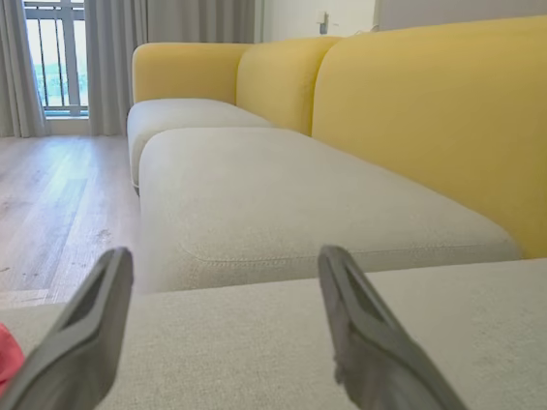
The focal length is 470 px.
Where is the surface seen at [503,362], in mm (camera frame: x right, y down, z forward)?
(163, 112, 347)

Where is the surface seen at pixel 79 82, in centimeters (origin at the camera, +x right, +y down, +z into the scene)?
(-147.7, -94.1, 351.9)

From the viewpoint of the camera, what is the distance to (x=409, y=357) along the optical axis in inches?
2.92

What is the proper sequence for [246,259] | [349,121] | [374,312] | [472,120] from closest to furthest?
[374,312]
[246,259]
[472,120]
[349,121]

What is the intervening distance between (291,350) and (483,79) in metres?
0.757

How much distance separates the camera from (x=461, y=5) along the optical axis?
1453 millimetres

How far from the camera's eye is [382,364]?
0.076m

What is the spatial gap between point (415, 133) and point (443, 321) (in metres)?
0.778

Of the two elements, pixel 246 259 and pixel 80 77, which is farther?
pixel 80 77

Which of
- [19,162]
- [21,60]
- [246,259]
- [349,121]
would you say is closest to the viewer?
[246,259]

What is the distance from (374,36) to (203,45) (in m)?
1.583

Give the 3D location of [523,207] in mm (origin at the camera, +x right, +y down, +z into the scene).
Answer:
(409, 5, 818)

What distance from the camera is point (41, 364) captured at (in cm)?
6.8

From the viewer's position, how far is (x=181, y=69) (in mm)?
2712

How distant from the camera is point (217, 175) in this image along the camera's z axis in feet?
3.099

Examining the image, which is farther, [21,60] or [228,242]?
[21,60]

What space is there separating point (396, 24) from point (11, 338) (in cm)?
180.5

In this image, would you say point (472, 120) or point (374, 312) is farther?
point (472, 120)

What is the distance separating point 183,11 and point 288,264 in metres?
3.252

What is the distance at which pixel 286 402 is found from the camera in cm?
29.0

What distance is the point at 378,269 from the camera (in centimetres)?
68.1

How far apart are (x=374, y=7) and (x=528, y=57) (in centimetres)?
119.0

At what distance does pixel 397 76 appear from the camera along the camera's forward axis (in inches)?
47.17
